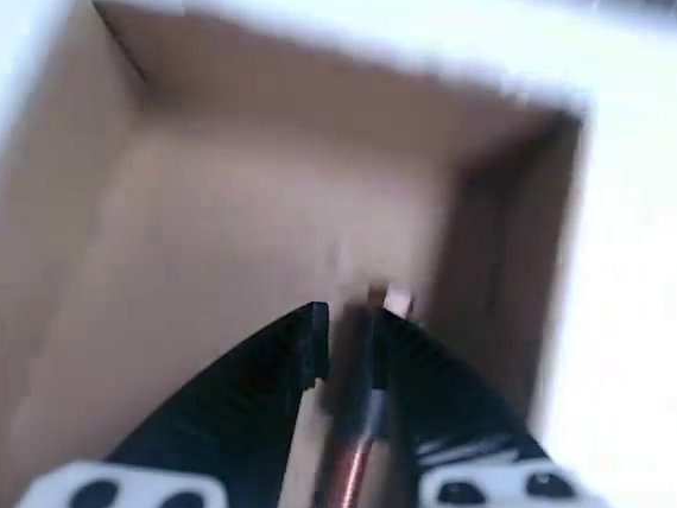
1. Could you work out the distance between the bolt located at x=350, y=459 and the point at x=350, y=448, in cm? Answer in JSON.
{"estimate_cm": 0.3}
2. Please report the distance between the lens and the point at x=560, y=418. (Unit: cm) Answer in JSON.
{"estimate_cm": 17.6}
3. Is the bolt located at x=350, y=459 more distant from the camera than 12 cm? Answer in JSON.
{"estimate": true}
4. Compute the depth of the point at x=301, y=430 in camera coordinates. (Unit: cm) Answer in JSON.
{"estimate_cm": 17.2}
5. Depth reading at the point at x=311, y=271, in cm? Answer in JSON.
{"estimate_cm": 18.9}
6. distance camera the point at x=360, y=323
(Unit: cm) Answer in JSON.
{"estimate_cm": 18.3}
